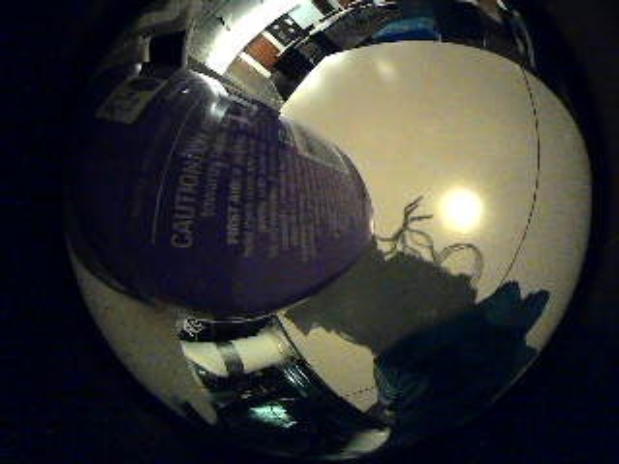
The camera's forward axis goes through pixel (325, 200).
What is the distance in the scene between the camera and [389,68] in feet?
0.92

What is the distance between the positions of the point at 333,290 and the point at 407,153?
237 millimetres

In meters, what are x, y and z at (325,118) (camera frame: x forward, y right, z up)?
(0.347, -0.006, 0.195)

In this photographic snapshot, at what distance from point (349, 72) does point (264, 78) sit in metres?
4.33

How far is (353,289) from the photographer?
0.18 m

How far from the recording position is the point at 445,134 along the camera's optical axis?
0.17m

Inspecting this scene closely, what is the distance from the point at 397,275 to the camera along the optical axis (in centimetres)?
15.5

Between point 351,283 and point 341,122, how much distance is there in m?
0.31

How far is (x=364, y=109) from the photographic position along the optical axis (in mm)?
280

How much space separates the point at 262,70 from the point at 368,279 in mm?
5080

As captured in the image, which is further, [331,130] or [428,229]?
[331,130]

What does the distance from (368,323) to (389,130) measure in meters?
0.30

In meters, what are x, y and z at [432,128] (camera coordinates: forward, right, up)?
(0.184, 0.164, 0.104)

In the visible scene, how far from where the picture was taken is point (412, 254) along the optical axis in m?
0.15

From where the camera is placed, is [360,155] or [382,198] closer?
[382,198]

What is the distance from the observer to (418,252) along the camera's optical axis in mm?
151

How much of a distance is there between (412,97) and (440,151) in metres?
0.14

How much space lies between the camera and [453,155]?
0.510 feet

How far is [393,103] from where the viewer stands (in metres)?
0.24

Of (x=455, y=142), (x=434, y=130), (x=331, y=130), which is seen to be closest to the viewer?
(x=455, y=142)

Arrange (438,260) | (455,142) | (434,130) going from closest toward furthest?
(438,260), (455,142), (434,130)

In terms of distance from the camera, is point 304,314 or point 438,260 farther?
point 304,314

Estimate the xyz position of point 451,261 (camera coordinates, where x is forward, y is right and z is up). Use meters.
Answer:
(0.123, 0.142, -0.078)
